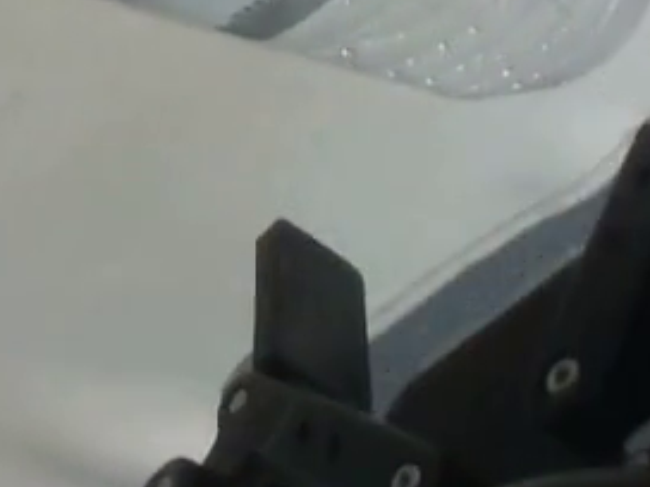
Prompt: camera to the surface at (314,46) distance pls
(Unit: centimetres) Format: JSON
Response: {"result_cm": 26}

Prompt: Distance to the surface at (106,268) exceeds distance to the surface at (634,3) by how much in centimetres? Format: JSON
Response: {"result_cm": 12}

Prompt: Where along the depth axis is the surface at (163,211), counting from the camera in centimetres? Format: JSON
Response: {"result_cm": 43}

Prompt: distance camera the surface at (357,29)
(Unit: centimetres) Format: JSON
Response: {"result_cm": 26}

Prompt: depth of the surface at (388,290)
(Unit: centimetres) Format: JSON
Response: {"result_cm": 58}

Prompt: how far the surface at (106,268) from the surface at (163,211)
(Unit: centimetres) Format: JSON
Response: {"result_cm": 3}

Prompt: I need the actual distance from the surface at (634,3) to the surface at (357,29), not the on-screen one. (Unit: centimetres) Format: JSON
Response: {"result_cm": 8}

